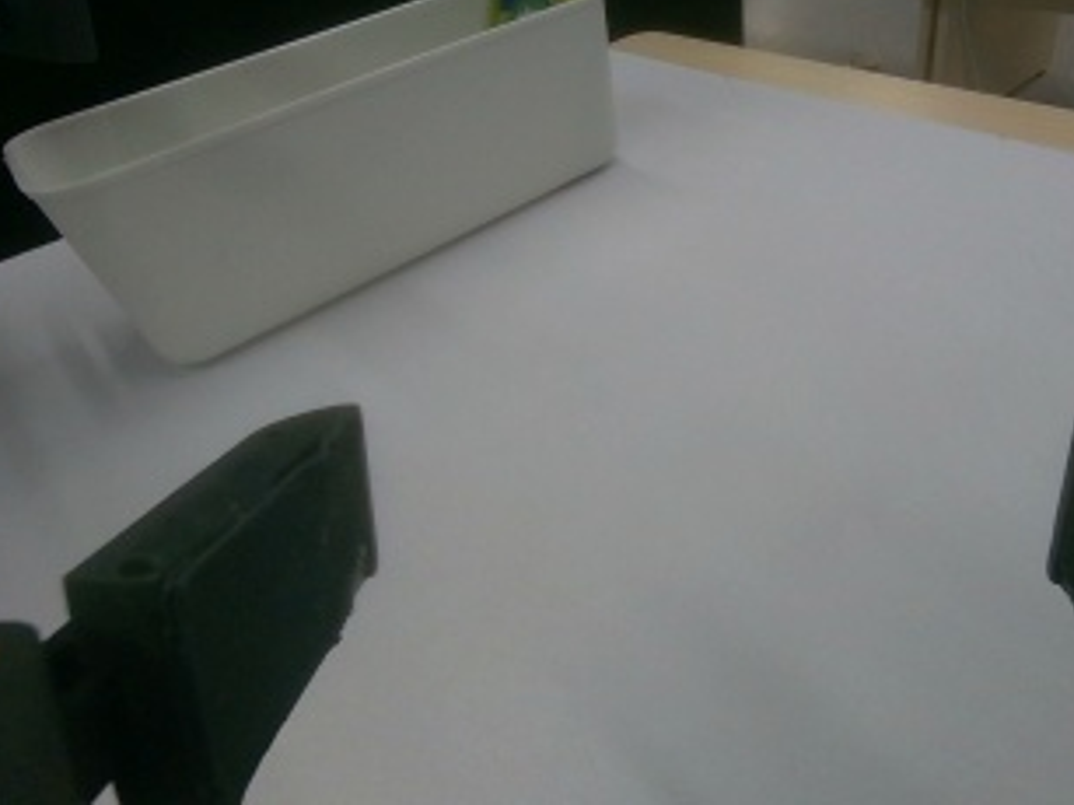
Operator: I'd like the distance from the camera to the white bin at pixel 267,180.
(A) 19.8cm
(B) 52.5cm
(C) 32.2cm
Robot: (C)
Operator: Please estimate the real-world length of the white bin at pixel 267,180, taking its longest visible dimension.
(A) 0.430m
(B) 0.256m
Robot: (B)
